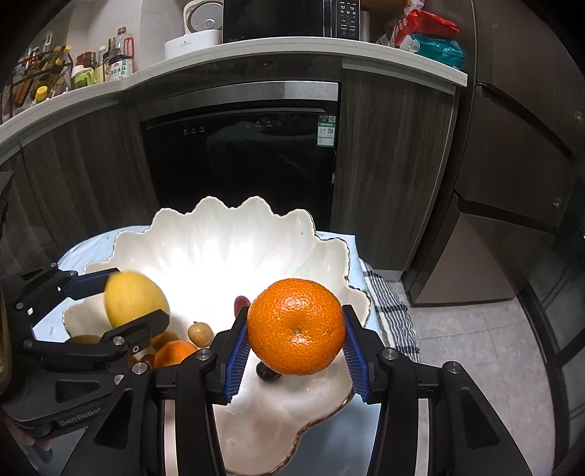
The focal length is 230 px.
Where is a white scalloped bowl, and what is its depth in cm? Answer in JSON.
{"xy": [206, 256], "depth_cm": 26.1}
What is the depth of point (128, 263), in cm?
21.5
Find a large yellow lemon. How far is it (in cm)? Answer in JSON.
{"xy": [131, 296], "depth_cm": 12.6}
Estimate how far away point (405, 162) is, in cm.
53.7
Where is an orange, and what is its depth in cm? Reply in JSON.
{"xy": [295, 321], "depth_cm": 9.1}
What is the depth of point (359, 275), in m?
0.236
